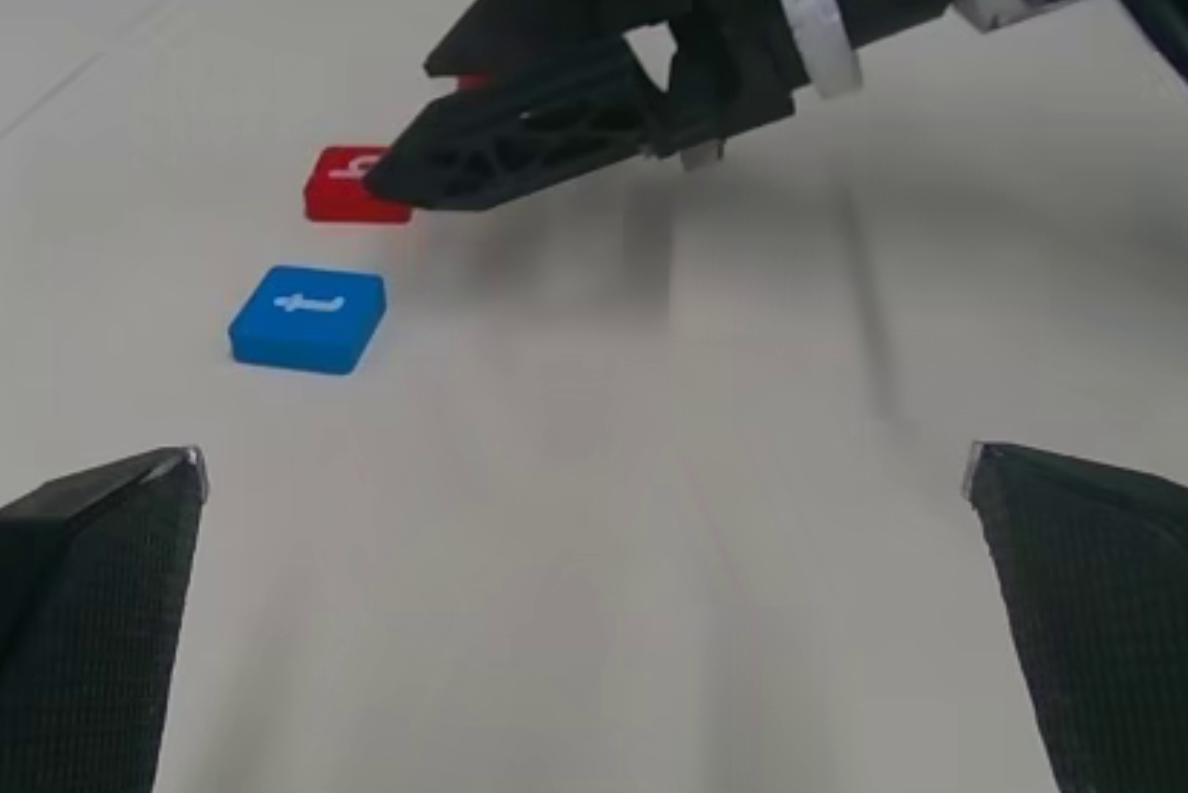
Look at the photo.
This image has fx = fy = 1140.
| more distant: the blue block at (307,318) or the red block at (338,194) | The red block. |
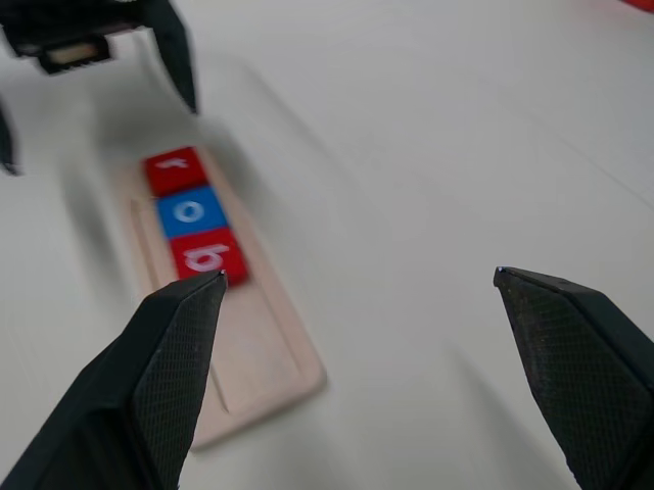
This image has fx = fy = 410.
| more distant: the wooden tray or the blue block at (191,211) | The blue block. |
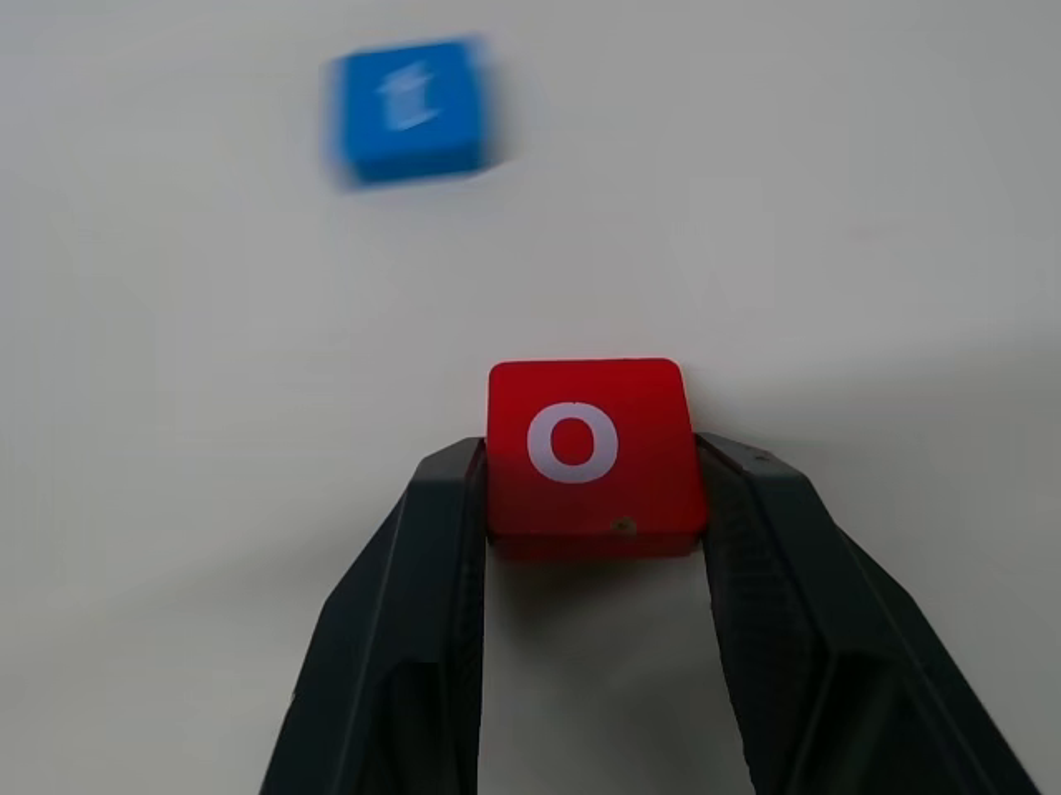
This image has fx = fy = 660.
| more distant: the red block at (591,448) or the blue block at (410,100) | The blue block. |
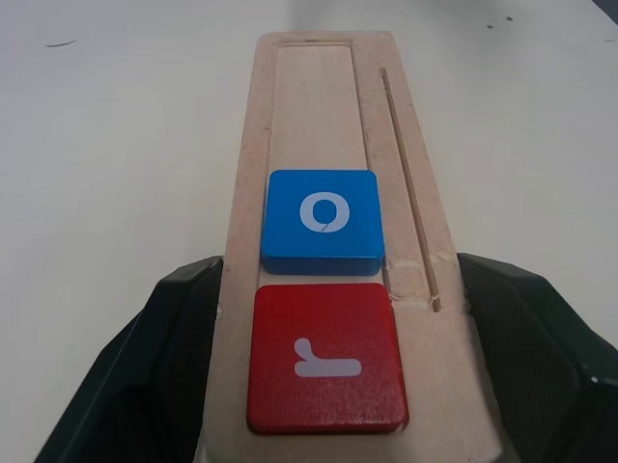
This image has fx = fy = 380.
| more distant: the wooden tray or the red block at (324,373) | The wooden tray. |
